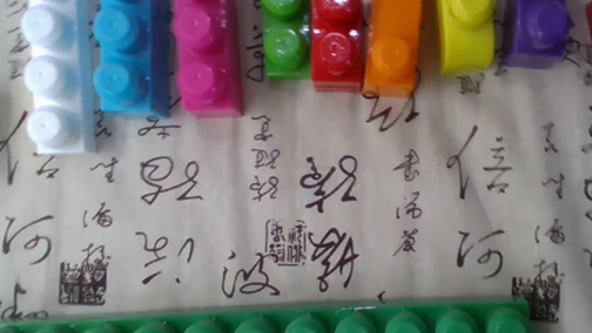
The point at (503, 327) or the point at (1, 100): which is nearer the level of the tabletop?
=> the point at (1, 100)
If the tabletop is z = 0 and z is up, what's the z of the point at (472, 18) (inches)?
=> about 2.1 in
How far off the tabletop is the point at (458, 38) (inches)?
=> about 1.4 in
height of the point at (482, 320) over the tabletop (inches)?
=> about 1.1 in
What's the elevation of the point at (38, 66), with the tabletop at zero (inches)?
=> about 1.3 in
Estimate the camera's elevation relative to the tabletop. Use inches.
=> about 16.6 in
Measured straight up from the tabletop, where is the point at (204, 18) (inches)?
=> about 2.2 in
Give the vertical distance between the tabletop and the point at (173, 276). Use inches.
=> about 0.0 in
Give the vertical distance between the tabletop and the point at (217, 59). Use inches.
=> about 1.5 in
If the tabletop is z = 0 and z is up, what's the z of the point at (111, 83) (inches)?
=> about 2.2 in
